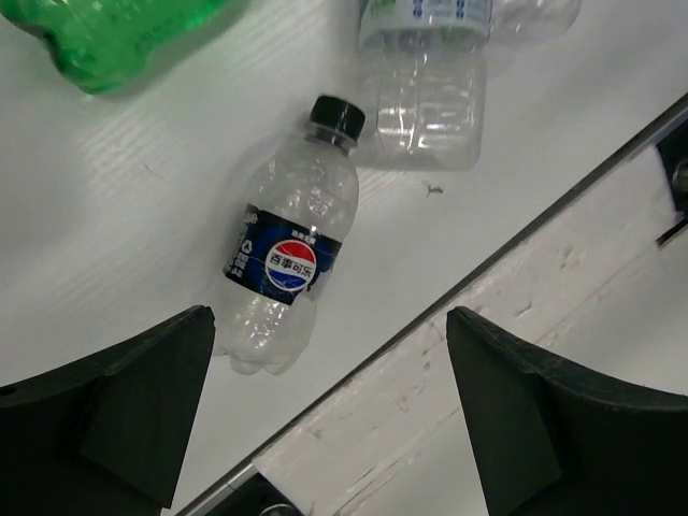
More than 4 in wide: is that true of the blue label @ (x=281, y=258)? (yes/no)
no

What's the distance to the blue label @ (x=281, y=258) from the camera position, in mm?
Somewhere near 215 mm.

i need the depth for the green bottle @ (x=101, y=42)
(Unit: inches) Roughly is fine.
The camera is 7 in from the green bottle @ (x=101, y=42).

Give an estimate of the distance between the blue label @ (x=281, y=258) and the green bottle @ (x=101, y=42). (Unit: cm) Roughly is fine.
Just about 12 cm.

